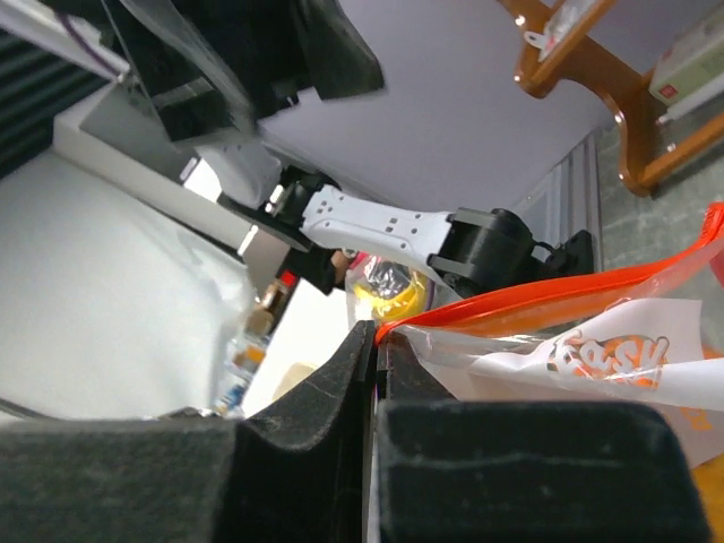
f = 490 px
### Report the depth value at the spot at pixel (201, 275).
3.33 m

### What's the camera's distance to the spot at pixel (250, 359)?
2.98 m

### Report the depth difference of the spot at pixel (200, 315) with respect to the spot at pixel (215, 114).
2.93 m

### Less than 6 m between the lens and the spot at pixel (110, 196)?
yes

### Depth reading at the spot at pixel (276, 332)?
3.04 m

